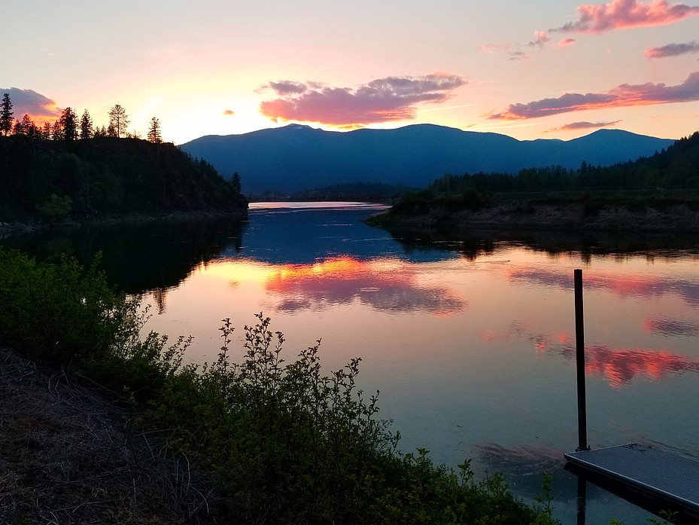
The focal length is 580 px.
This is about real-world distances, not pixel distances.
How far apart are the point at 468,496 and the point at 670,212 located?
83121 mm

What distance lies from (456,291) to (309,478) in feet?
92.2

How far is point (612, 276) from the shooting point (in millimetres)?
40292

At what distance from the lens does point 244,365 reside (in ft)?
49.1

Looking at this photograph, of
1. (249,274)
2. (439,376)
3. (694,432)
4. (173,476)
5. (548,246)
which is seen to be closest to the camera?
(173,476)

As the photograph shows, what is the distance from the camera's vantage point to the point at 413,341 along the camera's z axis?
22988 millimetres

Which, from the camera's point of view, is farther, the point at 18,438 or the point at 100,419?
the point at 100,419

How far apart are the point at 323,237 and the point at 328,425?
2768 inches

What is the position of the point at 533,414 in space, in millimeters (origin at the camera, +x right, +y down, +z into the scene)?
(4941, 4092, 15999)

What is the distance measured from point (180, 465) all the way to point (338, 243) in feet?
200

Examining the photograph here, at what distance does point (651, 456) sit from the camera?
43.0 ft

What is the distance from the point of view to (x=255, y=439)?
8646 mm

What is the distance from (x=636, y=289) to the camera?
114 ft

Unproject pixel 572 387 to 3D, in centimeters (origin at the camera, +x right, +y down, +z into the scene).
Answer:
(675, 379, 1808)

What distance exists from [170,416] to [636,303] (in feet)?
89.6

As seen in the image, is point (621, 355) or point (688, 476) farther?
point (621, 355)

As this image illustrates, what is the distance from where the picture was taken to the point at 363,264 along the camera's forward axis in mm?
48441

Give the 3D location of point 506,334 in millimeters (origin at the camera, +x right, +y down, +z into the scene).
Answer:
(6533, 2986, 24715)

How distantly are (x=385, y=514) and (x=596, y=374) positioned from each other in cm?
1329

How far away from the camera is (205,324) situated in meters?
25.8

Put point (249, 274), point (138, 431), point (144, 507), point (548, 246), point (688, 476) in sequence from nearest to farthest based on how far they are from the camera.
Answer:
point (144, 507), point (138, 431), point (688, 476), point (249, 274), point (548, 246)

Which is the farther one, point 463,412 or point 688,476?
point 463,412

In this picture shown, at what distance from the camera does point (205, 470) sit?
8666mm
